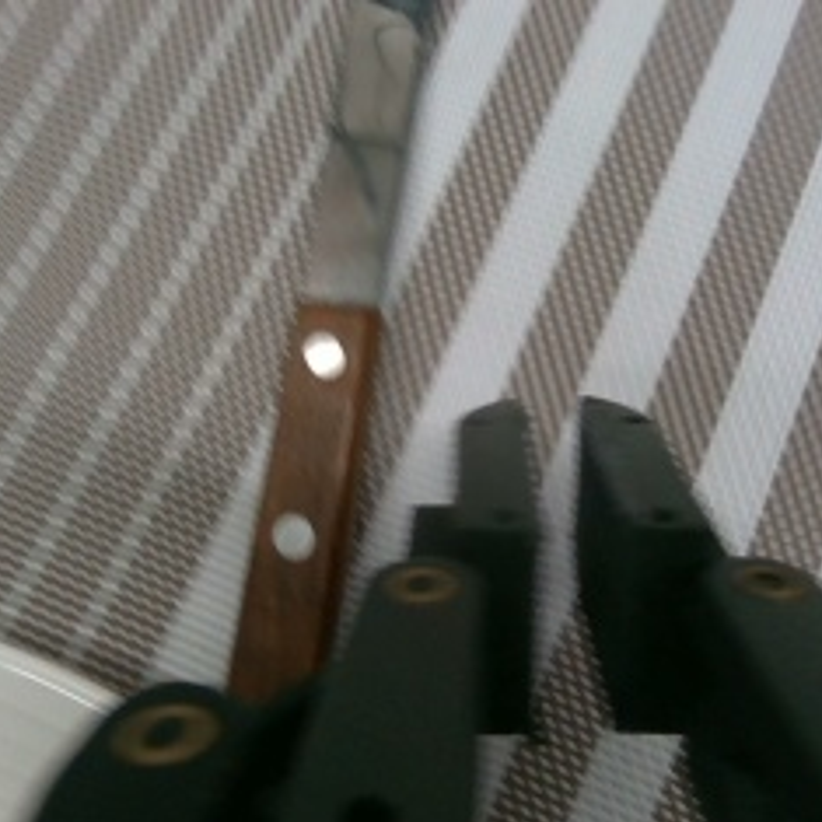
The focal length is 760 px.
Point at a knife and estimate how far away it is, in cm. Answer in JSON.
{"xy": [295, 568], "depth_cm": 10.3}
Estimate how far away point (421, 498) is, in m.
0.12
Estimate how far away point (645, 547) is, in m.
0.07
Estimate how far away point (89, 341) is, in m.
0.13
